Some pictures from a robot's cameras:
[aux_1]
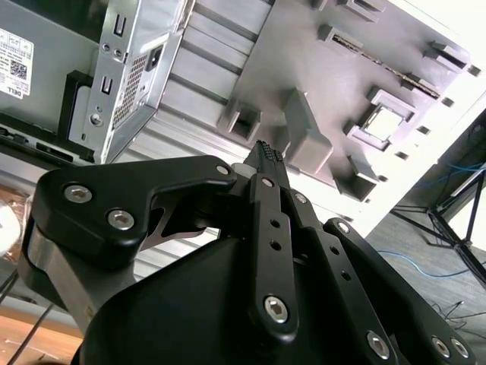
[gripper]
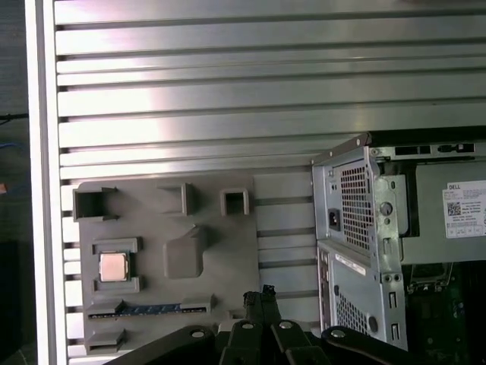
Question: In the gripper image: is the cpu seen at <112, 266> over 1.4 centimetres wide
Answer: yes

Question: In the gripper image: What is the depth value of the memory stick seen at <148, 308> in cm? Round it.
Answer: 36

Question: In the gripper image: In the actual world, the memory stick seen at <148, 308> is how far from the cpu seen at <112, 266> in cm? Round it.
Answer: 7

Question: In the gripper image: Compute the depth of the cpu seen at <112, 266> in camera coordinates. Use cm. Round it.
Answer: 36

